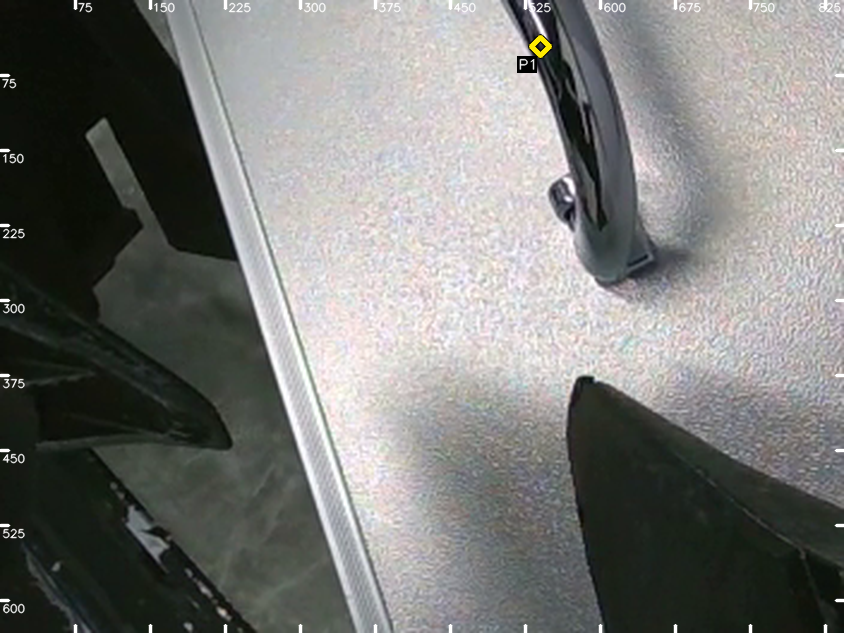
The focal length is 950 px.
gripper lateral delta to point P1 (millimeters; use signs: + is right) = 36
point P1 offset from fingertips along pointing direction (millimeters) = 37
